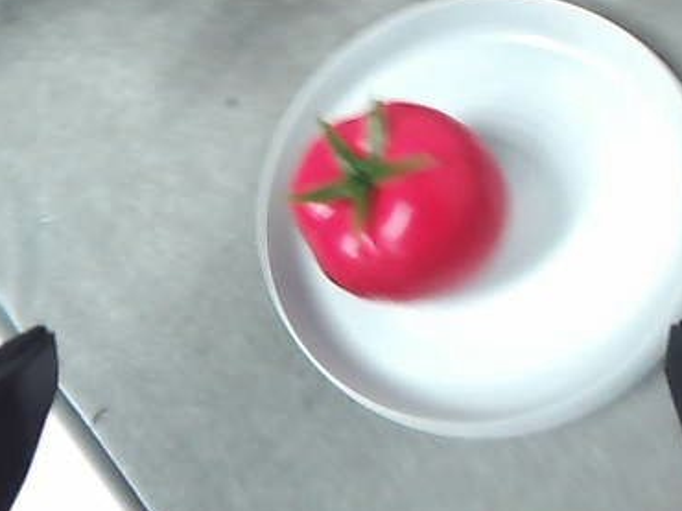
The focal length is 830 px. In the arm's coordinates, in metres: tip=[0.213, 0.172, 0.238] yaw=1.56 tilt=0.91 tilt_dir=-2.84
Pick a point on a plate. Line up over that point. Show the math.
Plate: at (598, 139)
Spot straight below the gripper: (576, 490)
Offset right in the image ≈ 0.026 m
Offset up in the image ≈ 0.132 m
Image right, in the arm's axes = (cos(yaw), sin(yaw)) = (cos(1.56), sin(1.56)) = (0.011, 1.000)
Image up, in the arm's axes = (-sin(yaw), cos(yaw)) = (-1.000, 0.011)
Move = offset right × image right + offset up × image up = 0.026 × (0.011, 1.000) + 0.132 × (-1.000, 0.011) = (-0.132, 0.027) m
New position = tip + move = (0.213, 0.172) + (-0.132, 0.027) = (0.081, 0.199) m
Distance to move = √((-0.132)² + 0.027²) = 0.135 m
Lined up before the move (within 0.02 m)? 0.135 ≥ 0.02, so no
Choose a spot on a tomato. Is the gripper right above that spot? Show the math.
Tomato: at (397, 200)
Spot straight below the gripper: (576, 490)
Offset right in the image ≈ -0.042 m
Offset up in the image ≈ 0.090 m
Image right, in the arm's axes = (cos(yaw), sin(yaw)) = (cos(1.56), sin(1.56)) = (0.011, 1.000)
Image up, in the arm's axes = (-sin(yaw), cos(yaw)) = (-1.000, 0.011)
Move = offset right × image right + offset up × image up = -0.042 × (0.011, 1.000) + 0.090 × (-1.000, 0.011) = (-0.090, -0.041) m
New position = tip + move = (0.213, 0.172) + (-0.090, -0.041) = (0.123, 0.131) m
Distance to move = √((-0.090)² + (-0.041)²) = 0.099 m
Lined up (within 0.02 m)? 0.099 ≥ 0.02, so no
